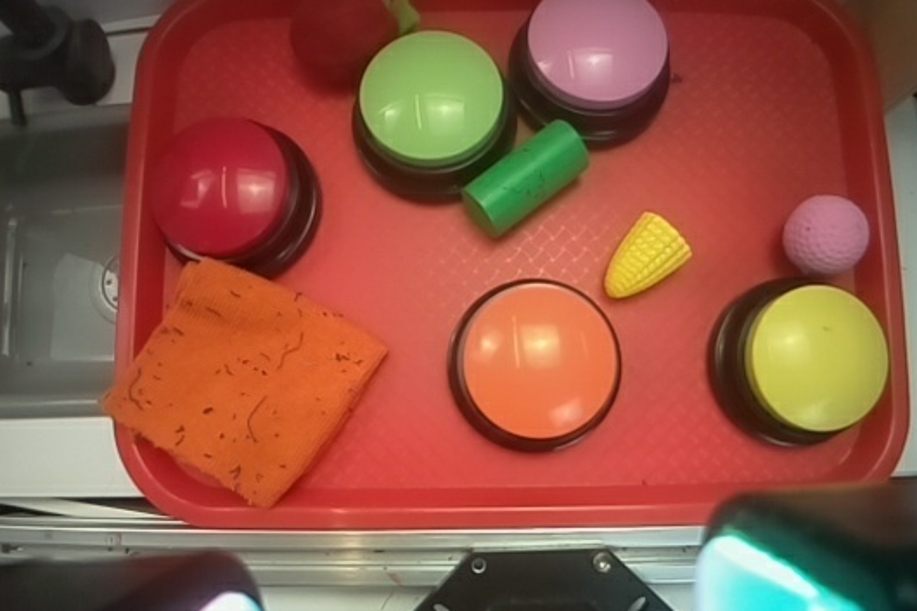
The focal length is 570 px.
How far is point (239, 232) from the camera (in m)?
0.288
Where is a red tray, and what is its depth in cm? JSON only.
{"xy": [398, 480], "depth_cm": 30.7}
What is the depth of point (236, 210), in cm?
28.5
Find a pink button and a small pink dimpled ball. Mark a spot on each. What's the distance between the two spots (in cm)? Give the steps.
Pink button: at (599, 44), depth ≈ 27.6 cm
Small pink dimpled ball: at (827, 234), depth ≈ 27.3 cm
Difference in the image plane ≈ 14.7 cm
Depth difference = 27.6 − 27.3 = 0.3 cm
Distance = √(difference in the image plane² + depth difference²) = √(14.7² + 0.3²) = 14.7 cm
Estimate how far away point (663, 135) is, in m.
0.310
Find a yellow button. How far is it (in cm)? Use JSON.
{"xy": [812, 359], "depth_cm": 26.8}
